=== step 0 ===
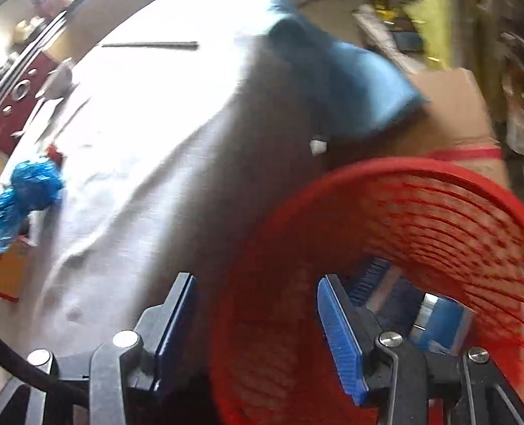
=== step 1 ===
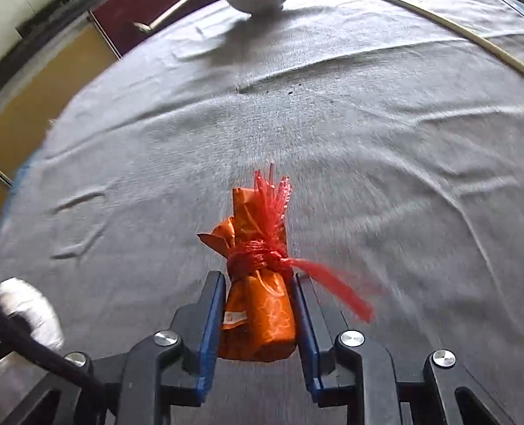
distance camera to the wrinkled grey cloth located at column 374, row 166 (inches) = 8
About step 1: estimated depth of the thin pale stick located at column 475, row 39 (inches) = 9
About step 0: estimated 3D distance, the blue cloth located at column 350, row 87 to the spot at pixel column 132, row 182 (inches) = 11
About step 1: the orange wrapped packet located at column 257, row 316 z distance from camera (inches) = 4
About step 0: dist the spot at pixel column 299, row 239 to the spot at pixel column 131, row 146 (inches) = 7
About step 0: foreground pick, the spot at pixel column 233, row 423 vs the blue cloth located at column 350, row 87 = spot at pixel column 233, row 423
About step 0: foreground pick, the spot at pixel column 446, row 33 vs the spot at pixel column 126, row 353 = spot at pixel column 126, row 353
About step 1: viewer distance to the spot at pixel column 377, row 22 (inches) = 12
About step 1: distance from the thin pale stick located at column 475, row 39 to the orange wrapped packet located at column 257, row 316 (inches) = 13
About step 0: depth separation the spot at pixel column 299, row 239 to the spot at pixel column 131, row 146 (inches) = 2
